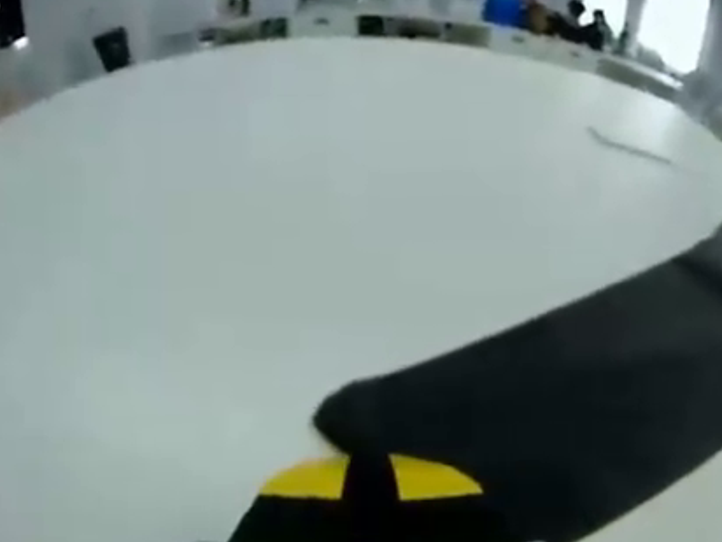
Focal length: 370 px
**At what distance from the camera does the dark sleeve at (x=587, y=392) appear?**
0.129m

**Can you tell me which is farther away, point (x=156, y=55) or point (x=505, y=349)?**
point (x=156, y=55)

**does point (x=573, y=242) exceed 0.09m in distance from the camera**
yep

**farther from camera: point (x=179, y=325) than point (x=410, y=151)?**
nope

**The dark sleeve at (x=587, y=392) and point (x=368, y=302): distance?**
0.108m

